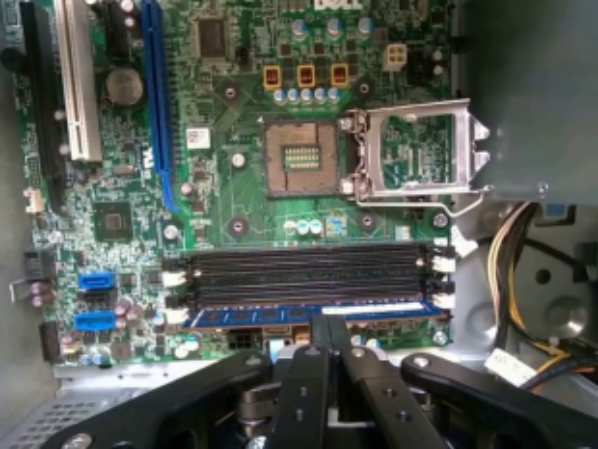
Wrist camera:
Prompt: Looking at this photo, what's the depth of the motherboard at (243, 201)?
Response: About 21.3 cm from the camera.

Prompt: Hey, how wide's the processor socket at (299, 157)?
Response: Somewhere near 4.0 cm.

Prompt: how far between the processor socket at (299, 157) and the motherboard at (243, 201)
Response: Around 4.1 cm.

